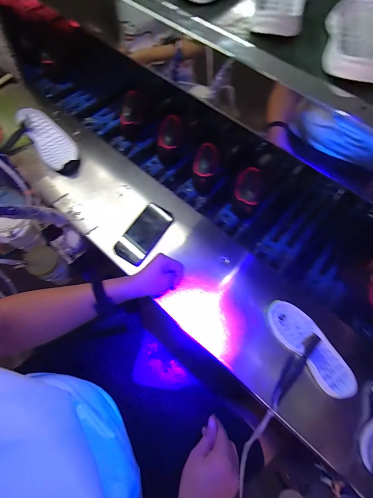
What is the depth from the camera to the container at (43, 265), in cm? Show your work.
Edges: (22, 255), (70, 279)
True size parallel to the image plane ≈ 13.8 cm
Apparent size = √((70 − 22)² + (279 − 255)²) = 54 px
Focal length ≈ 240 px
Depth = focal length × true size / apparent size = 240 × 13.8 / 54 = 61.3 cm
